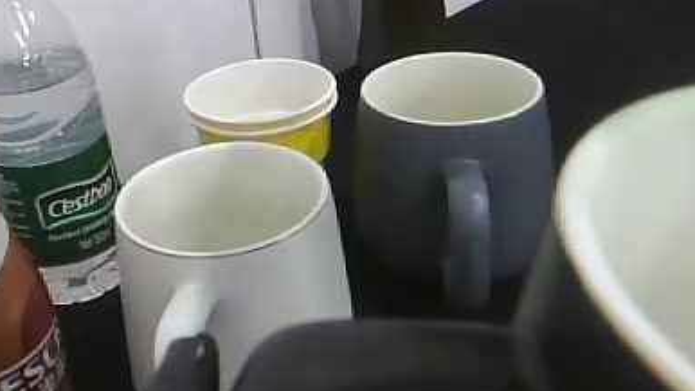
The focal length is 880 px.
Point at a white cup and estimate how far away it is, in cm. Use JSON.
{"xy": [225, 226], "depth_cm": 35.0}
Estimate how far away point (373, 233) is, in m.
0.394
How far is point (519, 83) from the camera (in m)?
0.382
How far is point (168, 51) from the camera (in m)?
0.505
